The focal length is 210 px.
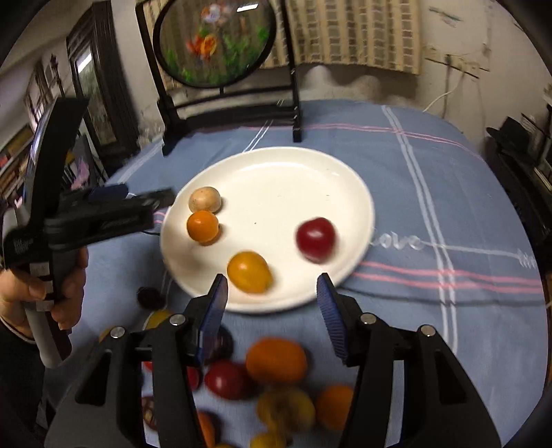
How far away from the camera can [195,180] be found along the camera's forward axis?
302 millimetres

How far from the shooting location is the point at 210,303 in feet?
0.287

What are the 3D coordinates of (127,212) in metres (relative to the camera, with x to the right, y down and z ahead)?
(-0.097, -0.009, 0.118)

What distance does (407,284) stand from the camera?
175 millimetres

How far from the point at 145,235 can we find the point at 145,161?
286mm

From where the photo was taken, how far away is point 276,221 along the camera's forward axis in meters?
0.260

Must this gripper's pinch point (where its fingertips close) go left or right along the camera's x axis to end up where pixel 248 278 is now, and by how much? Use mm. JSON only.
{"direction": "left", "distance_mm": 23}

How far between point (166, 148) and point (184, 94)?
0.915 m

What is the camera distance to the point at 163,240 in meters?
0.227

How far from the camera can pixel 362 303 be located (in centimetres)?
17.6

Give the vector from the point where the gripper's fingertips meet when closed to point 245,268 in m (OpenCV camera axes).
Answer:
(-0.026, 0.002, 0.055)

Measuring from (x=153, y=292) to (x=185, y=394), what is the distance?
19.5 centimetres

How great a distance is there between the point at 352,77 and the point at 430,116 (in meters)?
0.552

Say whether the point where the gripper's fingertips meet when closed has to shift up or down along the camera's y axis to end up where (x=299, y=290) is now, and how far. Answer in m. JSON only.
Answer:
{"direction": "down", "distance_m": 0.023}

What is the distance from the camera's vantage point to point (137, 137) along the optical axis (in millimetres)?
1255

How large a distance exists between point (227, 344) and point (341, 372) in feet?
0.330

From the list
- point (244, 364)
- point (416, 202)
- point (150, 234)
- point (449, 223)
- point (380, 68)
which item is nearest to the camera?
point (244, 364)

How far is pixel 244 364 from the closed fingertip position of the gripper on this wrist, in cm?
8.0

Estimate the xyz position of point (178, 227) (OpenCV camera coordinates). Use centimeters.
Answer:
(-12.4, 0.3, 25.7)

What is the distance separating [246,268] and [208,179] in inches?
7.27

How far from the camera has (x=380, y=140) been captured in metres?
0.345

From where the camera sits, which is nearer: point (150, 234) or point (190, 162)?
point (150, 234)

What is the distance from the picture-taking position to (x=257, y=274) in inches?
7.24

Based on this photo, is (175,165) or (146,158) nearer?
(175,165)

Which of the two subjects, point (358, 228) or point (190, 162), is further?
point (190, 162)

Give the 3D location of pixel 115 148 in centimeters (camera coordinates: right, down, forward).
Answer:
(-125.7, -60.8, 126.0)

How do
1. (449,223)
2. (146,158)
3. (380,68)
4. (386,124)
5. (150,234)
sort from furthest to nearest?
(380,68) → (146,158) → (386,124) → (150,234) → (449,223)
